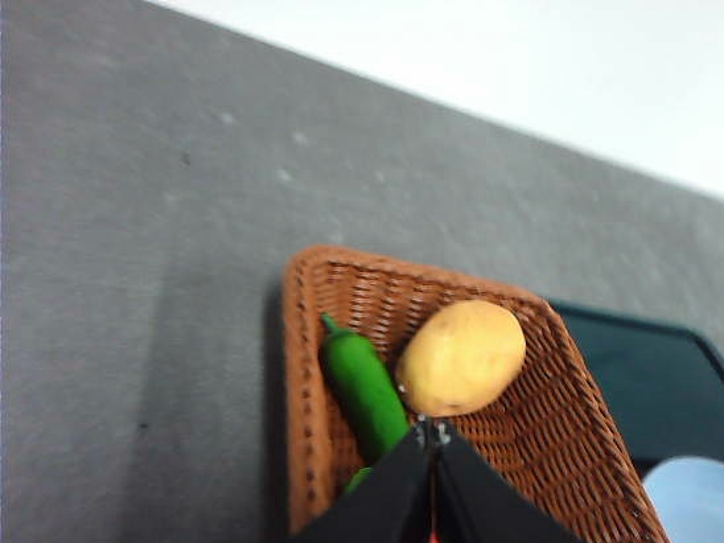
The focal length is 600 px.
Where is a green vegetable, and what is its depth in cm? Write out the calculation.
Pixel: (365, 390)
Edges: (334, 395), (387, 371)
Apparent size = √((387 − 334)² + (395 − 371)²) = 58 px
Real size ≈ 3.3 cm
Distance = focal length × real size ÷ apparent size = 600 × 3.3 ÷ 58 = 34.1 cm
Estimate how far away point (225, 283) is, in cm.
39.2
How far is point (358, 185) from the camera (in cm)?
54.5
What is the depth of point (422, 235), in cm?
53.2
